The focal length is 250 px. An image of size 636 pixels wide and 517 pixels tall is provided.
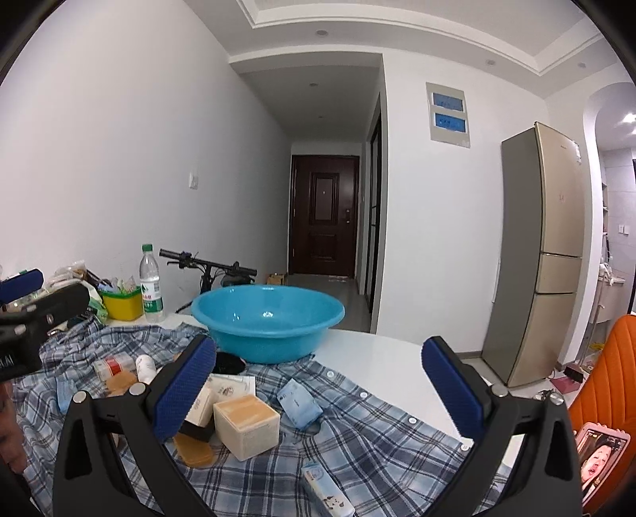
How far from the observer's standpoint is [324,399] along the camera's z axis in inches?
14.24

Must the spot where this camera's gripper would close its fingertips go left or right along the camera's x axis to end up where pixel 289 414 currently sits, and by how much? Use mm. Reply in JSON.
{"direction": "left", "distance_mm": 41}

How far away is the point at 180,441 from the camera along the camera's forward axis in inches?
8.35

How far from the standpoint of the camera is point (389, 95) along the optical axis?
1376 mm

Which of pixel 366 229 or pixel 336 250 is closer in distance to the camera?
pixel 366 229

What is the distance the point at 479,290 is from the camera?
1.555 m

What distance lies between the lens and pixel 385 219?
63.20 inches

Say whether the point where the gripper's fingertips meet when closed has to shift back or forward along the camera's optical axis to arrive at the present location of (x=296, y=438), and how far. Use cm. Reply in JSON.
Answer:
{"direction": "forward", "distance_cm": 13.7}

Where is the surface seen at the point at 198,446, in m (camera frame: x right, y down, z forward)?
(-0.147, 0.222, 0.213)

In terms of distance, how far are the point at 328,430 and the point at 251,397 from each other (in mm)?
107

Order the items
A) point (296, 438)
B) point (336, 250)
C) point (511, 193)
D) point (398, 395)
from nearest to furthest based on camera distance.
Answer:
point (296, 438), point (398, 395), point (511, 193), point (336, 250)

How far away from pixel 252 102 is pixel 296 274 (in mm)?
3123

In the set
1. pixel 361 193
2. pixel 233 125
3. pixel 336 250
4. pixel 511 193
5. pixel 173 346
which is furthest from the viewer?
pixel 336 250

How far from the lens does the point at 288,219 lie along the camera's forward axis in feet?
14.382

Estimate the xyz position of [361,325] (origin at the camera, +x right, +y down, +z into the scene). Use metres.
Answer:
(0.473, 0.621, 2.498)

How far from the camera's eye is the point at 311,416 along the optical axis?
288 mm

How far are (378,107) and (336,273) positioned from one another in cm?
304.0

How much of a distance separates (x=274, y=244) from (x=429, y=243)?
8.101 feet

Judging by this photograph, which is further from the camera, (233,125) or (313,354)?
(233,125)

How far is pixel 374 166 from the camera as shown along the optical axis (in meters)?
3.021

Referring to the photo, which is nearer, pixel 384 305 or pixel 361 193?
pixel 384 305

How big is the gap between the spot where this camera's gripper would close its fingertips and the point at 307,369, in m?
0.334

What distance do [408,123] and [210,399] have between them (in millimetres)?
1804

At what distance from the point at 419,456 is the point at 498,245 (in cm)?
180.5

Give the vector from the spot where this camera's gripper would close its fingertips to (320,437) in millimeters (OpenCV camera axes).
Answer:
(4, 175, 119)

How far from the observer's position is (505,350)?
128.9cm

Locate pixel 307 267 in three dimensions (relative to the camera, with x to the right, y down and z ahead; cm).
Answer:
(-17.0, 3.0, 452.6)
